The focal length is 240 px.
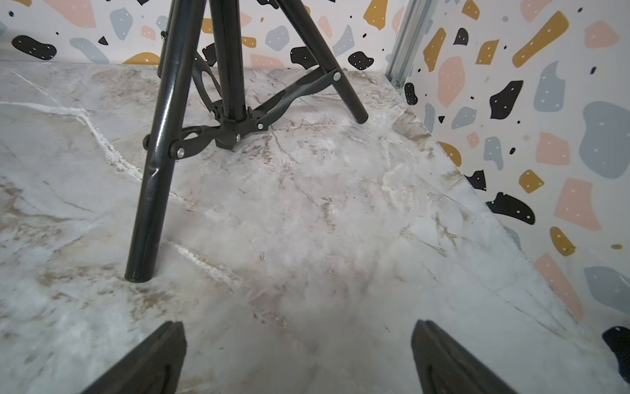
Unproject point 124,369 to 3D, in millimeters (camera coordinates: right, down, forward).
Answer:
(-54, 45, 66)

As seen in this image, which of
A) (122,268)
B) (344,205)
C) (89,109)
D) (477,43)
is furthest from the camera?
(477,43)

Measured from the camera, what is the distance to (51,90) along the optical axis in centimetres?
26.3

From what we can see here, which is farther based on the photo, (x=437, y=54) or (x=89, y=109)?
(x=437, y=54)

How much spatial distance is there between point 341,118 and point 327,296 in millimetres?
213

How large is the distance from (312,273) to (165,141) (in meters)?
0.128

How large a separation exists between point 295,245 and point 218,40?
0.161 meters

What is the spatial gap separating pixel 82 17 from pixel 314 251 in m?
0.431

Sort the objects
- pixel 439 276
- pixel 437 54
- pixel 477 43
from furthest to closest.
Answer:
pixel 437 54
pixel 477 43
pixel 439 276

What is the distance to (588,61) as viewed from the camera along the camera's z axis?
22.5 cm

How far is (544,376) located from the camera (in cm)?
16.4

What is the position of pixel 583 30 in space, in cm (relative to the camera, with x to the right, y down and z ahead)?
(23.5, -13.6, 22.6)

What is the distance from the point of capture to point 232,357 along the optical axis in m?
0.140

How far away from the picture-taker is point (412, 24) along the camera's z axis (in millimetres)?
397

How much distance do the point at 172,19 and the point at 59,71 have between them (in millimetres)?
292

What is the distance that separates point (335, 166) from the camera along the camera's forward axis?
0.256 metres

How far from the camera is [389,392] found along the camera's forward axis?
14.4 centimetres

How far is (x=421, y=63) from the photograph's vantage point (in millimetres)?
414

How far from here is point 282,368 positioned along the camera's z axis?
142mm

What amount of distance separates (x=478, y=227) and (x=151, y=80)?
411 millimetres

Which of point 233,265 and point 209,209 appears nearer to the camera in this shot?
point 233,265

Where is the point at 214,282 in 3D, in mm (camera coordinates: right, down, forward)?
(-70, 55, 164)

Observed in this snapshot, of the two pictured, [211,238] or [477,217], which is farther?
[477,217]
